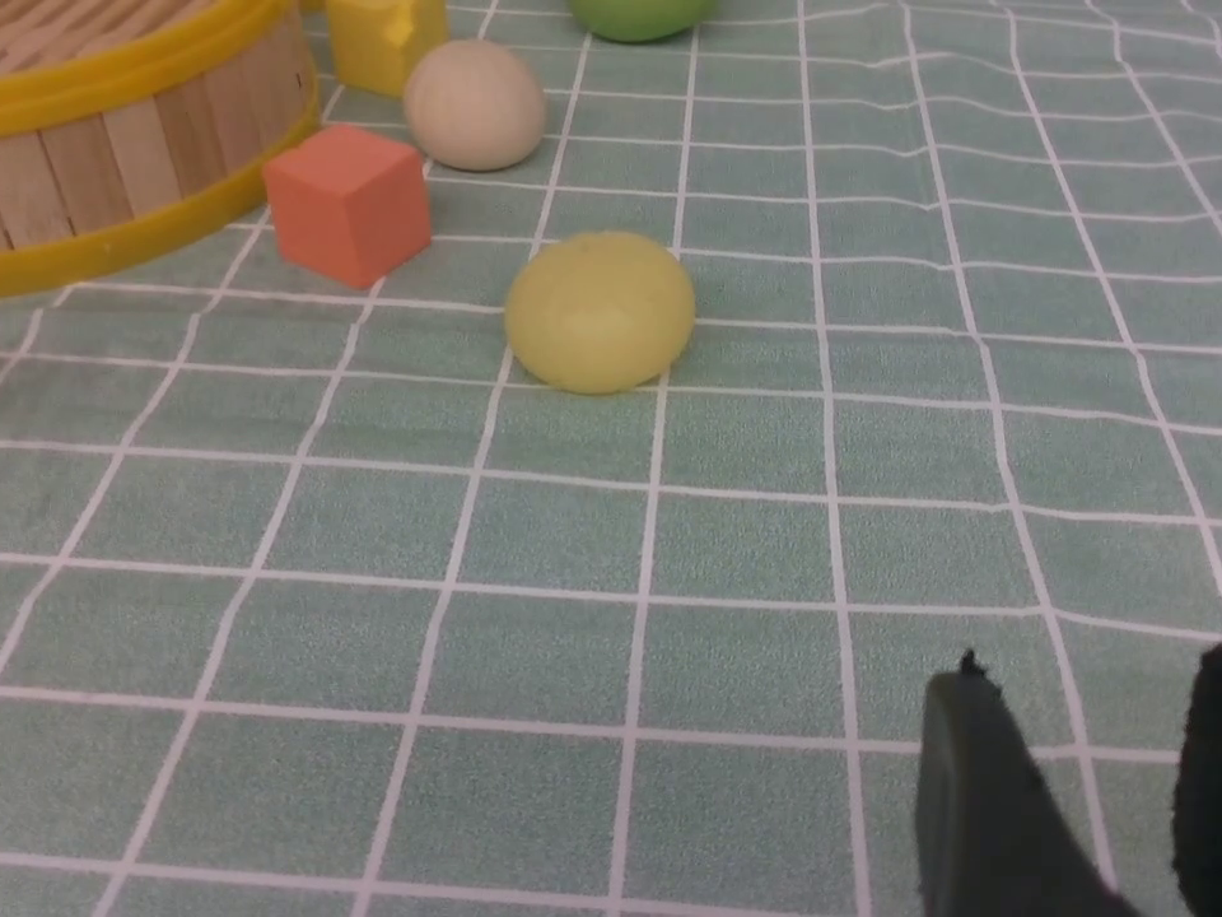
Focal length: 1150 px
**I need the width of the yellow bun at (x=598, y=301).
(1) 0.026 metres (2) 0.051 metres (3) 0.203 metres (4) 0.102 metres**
2

